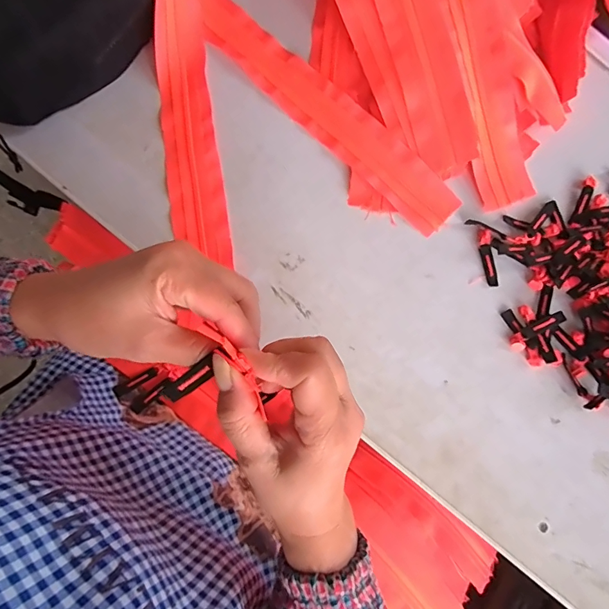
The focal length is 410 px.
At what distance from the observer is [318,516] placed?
0.786ft

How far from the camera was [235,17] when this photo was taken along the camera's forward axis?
20.49 inches

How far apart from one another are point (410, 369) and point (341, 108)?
1.020 ft

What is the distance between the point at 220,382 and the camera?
0.697ft

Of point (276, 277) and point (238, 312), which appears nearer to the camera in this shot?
point (238, 312)

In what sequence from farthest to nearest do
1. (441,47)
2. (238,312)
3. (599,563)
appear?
(441,47) → (599,563) → (238,312)

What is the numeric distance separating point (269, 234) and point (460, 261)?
213mm

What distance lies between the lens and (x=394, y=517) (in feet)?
1.356

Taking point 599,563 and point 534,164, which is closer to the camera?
point 599,563

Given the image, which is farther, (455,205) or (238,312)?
(455,205)

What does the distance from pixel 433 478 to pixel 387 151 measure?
35.3 cm

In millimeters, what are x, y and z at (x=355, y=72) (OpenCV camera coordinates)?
(60, -274, 481)

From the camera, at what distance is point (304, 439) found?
20.8cm

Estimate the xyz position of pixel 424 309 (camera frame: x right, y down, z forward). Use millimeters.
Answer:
(128, 5, 434)

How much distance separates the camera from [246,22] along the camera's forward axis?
51.7 centimetres

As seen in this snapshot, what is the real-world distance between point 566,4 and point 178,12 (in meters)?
0.462

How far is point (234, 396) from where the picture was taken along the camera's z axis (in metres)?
0.212

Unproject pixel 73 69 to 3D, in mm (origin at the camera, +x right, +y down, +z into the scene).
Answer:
(-256, -260, 451)

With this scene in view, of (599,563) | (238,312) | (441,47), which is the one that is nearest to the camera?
(238,312)

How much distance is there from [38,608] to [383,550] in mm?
308

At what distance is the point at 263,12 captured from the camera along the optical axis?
0.536 m

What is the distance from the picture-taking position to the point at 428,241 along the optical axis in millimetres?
453

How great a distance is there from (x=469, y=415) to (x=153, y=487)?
0.300 meters
